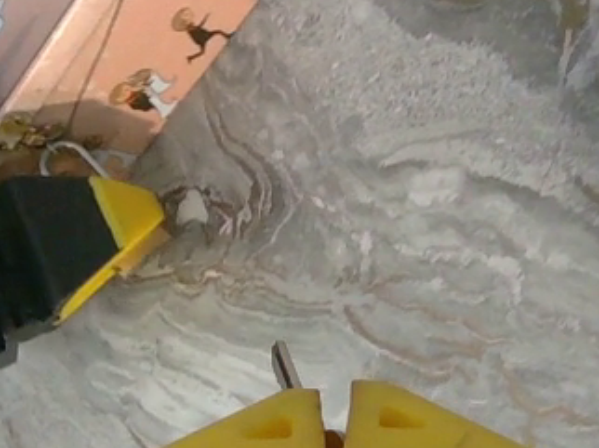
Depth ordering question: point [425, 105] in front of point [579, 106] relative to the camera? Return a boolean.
false
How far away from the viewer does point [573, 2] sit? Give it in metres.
roughly 0.261 m
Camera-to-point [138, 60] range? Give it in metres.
roughly 0.343 m
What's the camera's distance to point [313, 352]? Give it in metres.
roughly 0.306 m
